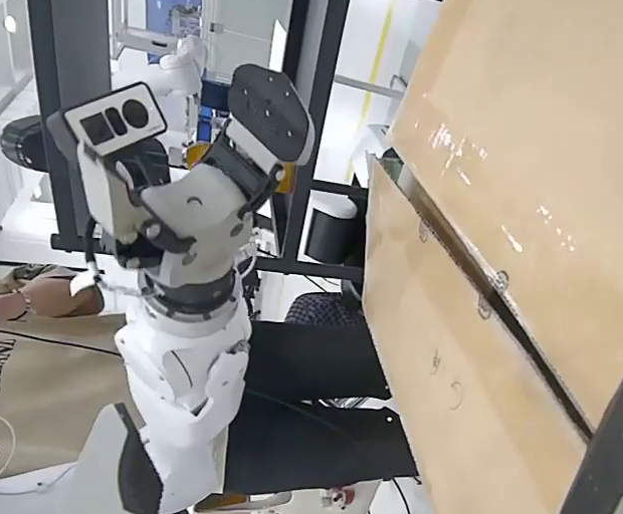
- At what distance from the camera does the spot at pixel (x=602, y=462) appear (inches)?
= 3.0
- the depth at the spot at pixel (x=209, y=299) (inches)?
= 14.5
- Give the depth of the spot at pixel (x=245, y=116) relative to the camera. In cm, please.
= 31.6
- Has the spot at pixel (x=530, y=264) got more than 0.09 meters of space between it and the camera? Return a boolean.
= True
